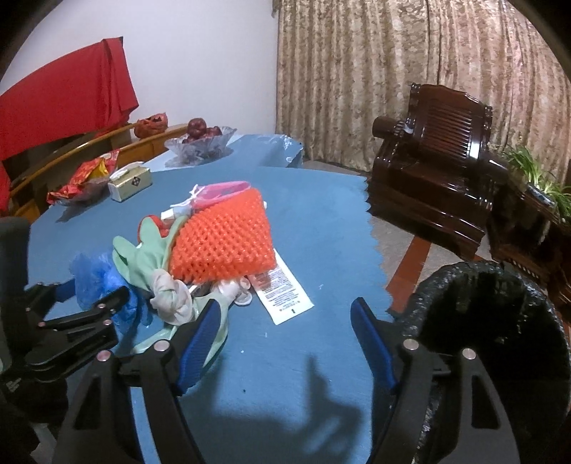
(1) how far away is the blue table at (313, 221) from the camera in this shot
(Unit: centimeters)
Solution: Around 35.2 centimetres.
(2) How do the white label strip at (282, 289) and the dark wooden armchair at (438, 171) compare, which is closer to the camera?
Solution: The white label strip.
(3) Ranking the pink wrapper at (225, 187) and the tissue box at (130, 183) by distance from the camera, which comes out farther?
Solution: The tissue box.
